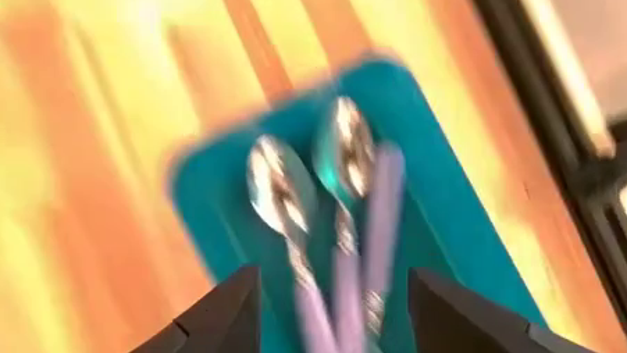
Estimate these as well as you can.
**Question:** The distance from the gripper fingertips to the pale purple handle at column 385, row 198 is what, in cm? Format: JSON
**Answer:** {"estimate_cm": 16.8}

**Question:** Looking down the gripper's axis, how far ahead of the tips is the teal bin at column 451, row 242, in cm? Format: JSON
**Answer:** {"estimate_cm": 15.5}

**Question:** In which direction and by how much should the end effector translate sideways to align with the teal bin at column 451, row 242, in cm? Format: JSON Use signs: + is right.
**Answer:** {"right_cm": 8.0}

